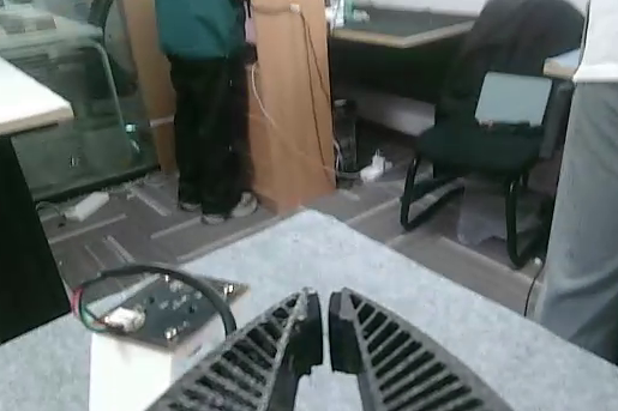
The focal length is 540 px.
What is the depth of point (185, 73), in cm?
173.0
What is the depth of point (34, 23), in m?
1.931
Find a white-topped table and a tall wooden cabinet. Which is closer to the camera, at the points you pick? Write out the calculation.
White-topped table: pixel (18, 95), depth ~ 113.3 cm
Tall wooden cabinet: pixel (285, 77), depth ~ 179.4 cm
Depths: 113.3 < 179.4
Closer to the camera: white-topped table
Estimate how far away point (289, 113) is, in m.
1.859
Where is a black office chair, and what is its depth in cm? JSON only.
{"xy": [504, 66], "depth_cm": 163.7}
